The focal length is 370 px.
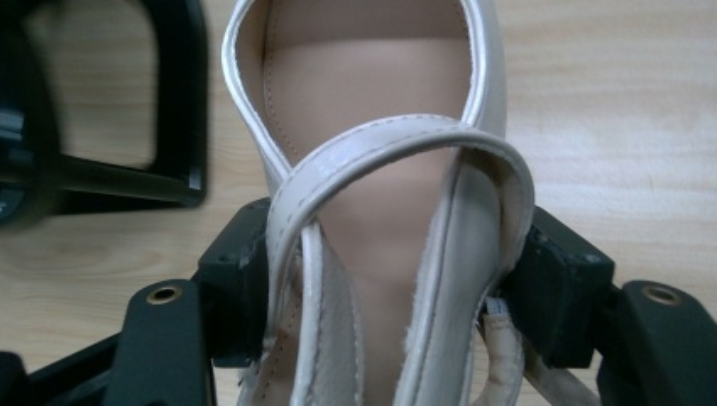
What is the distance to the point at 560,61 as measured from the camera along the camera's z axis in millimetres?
189

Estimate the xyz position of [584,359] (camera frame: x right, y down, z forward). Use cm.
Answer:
(4.6, 3.1, 7.3)

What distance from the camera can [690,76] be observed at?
17.2 centimetres

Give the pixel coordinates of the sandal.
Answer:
(381, 170)

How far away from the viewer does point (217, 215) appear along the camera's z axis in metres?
0.244

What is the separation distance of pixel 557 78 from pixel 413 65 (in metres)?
0.127

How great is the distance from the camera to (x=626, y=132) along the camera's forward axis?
0.178m

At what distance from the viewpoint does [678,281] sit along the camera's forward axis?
6.54 inches

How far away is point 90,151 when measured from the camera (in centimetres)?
28.3

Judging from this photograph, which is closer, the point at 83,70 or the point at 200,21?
the point at 200,21

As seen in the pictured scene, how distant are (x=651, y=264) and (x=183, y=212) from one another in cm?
27.1

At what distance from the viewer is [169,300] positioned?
0.213 ft

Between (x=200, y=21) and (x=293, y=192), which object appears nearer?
(x=293, y=192)

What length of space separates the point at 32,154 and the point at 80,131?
17.3cm

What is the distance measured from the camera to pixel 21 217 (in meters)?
0.160

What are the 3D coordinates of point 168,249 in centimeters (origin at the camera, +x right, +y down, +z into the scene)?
(-13.1, 3.2, 25.4)

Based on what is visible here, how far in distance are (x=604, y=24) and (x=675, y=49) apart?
33 mm
